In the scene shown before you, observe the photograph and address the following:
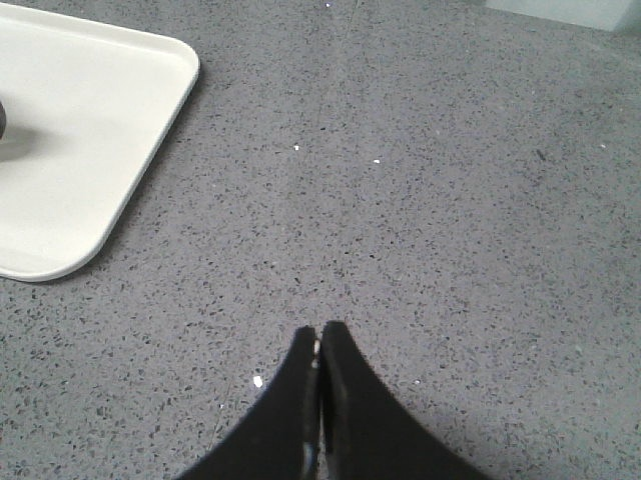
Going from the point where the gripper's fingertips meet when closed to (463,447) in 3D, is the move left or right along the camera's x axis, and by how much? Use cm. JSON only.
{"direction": "right", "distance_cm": 6.7}

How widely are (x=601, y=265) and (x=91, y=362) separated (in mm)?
297

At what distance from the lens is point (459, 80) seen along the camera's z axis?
0.400 m

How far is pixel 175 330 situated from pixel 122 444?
5.8 cm

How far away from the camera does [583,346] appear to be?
0.274m

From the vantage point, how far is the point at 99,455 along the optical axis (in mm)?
225

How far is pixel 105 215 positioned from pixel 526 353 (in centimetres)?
25.3

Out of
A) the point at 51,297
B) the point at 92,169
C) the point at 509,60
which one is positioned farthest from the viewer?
the point at 509,60

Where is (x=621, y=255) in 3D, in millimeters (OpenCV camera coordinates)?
(191, 17, 312)

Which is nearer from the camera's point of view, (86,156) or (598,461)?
(598,461)

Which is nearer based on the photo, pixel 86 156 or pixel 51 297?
pixel 51 297

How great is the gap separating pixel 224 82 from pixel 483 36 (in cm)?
23.2

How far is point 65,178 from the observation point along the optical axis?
12.24 inches

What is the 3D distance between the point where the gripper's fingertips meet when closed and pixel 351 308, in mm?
161

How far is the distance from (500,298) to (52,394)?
0.790 feet

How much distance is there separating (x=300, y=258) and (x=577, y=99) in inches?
10.64

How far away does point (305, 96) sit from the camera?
1.230 feet

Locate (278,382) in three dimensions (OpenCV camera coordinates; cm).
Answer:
(-0.7, 2.7, 8.7)

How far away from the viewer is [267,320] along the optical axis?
26.8 centimetres

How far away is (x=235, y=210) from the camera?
30.8 centimetres

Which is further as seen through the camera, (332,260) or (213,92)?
(213,92)

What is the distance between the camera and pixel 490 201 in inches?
12.96

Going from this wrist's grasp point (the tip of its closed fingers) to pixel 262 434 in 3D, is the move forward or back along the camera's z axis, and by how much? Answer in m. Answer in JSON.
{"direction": "back", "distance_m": 0.045}

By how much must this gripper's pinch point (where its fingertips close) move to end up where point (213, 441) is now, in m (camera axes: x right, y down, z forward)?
(-0.051, 0.068, 0.115)

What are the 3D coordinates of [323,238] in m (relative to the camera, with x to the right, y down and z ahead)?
(0.003, 0.006, 0.302)

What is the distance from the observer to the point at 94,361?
0.249 metres

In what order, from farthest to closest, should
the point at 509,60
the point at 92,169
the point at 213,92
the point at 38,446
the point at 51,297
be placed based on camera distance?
the point at 509,60, the point at 213,92, the point at 92,169, the point at 51,297, the point at 38,446
